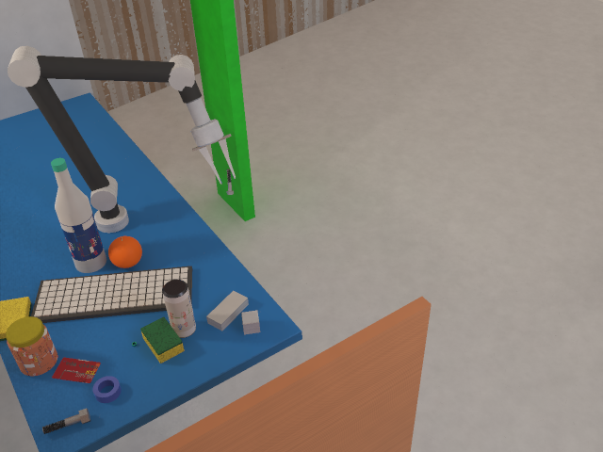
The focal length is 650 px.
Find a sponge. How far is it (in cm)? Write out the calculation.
Position in the image: (162, 340)
Endpoints: (149, 348), (174, 331)
Size in pixels = √((174 − 149)² + (348 − 331)²) = 30 px
Real size ≈ 6.2 cm
Distance from the camera = focal length × real size ÷ size in pixels = 650 × 6.2 ÷ 30 = 134.3 cm
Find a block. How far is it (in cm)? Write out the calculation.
Position in the image: (227, 310)
Endpoints: (213, 325), (243, 295)
Size in pixels = √((243 − 213)² + (325 − 295)²) = 42 px
Real size ≈ 9.9 cm
Distance from the camera = focal length × real size ÷ size in pixels = 650 × 9.9 ÷ 42 = 153.2 cm
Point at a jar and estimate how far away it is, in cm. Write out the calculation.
Position in the image: (31, 346)
Endpoints: (18, 319), (45, 372)
Size in pixels = √((45 − 18)² + (372 − 319)²) = 59 px
Real size ≈ 12.3 cm
Distance from the camera = focal length × real size ÷ size in pixels = 650 × 12.3 ÷ 59 = 135.5 cm
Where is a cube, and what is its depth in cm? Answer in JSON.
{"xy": [251, 322], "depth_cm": 140.0}
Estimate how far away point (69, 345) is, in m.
1.414
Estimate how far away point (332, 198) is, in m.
3.229
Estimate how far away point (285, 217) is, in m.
3.128
